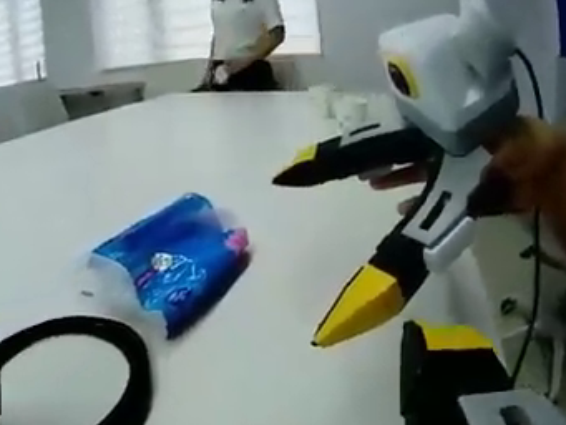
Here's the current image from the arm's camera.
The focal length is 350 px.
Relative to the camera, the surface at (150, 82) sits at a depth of 2285 mm.
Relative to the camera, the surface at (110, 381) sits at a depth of 185 mm.
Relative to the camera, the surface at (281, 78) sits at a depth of 2104 mm.
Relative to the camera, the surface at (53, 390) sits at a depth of 166 mm.
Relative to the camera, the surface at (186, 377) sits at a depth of 199 mm.
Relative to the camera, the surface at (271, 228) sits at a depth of 382 mm.
